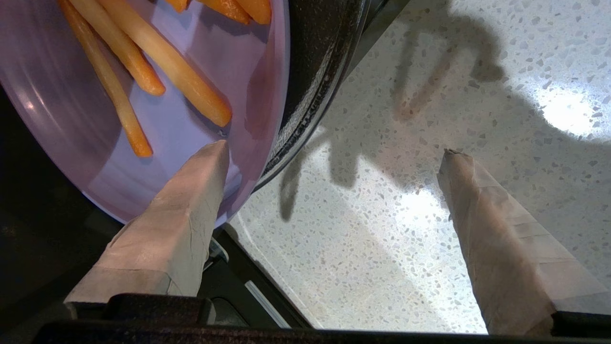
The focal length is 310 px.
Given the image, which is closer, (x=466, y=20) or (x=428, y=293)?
(x=466, y=20)

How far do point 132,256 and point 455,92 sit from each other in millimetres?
159

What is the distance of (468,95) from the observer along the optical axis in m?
0.16

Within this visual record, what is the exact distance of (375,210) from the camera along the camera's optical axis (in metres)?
0.21

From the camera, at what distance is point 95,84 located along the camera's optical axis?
0.588 feet

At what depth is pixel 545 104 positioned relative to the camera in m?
0.14

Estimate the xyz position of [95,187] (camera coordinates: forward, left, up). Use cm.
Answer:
(17.9, 12.4, -0.8)

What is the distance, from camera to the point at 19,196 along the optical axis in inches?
8.00

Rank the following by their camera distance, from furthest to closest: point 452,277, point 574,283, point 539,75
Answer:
point 452,277
point 539,75
point 574,283

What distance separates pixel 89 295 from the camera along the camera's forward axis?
0.211 ft

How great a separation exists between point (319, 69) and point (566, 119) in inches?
4.74

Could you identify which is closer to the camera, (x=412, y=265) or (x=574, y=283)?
(x=574, y=283)

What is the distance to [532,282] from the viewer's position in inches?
2.84

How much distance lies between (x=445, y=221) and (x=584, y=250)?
0.07 m

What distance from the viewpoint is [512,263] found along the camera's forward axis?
0.08 m

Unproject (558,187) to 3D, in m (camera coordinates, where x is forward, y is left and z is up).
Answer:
(0.154, -0.127, -0.007)

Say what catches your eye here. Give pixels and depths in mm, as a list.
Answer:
- dark turntable (315, 76): 118 mm
- bare tabletop (405, 215): 198 mm
- plate (71, 119): 180 mm

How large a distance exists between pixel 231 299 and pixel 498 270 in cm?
21.3
